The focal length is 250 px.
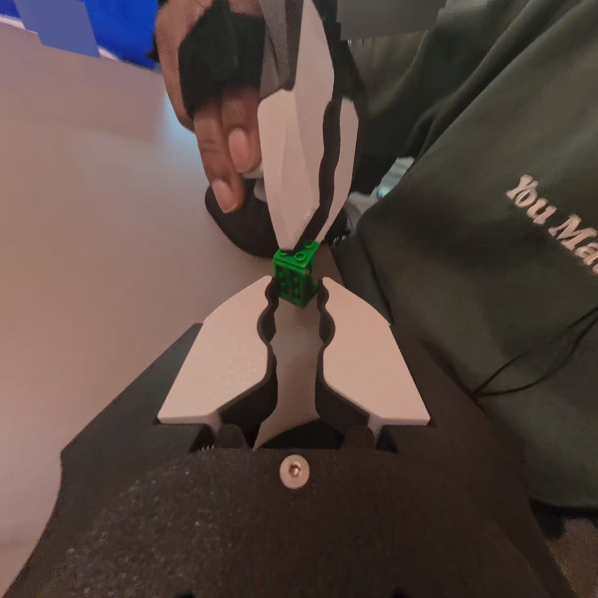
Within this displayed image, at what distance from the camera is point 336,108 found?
0.12 meters

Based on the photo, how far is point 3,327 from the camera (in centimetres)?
16.1

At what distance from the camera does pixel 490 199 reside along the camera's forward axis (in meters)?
0.21

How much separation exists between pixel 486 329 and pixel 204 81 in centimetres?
23.4

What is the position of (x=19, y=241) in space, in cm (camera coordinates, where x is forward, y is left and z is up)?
(19.2, 21.4, 4.4)

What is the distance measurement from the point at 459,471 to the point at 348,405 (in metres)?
0.03

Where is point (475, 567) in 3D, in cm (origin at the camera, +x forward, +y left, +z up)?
(3.9, -2.7, -4.1)

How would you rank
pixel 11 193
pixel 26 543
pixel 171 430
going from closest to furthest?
pixel 171 430 < pixel 26 543 < pixel 11 193

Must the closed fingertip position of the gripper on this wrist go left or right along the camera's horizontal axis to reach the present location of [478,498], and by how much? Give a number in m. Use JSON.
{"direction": "right", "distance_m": 0.037}

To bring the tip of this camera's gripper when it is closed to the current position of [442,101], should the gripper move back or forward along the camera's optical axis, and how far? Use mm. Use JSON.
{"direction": "forward", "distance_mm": 147}

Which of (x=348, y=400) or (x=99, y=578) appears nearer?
(x=99, y=578)

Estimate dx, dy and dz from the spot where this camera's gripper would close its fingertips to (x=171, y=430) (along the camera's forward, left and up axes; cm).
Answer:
(-8.4, 2.9, -4.1)

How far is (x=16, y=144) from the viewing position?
239 millimetres

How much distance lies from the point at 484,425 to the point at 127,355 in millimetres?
204

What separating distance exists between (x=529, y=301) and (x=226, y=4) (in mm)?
230

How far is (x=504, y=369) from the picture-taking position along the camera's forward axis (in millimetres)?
182

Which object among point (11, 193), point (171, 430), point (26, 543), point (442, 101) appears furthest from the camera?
point (442, 101)

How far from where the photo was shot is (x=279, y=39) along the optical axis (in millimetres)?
84

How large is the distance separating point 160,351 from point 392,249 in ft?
0.79

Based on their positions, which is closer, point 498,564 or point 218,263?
point 498,564

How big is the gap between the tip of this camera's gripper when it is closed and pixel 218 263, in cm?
13.6

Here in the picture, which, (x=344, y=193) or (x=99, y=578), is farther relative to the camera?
(x=344, y=193)

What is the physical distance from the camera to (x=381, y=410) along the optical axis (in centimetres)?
6.5

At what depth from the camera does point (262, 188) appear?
15.6 cm

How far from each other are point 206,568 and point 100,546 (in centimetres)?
1.8

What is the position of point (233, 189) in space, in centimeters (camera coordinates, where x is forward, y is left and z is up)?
(11.9, 3.1, 5.2)

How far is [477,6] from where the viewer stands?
0.805ft
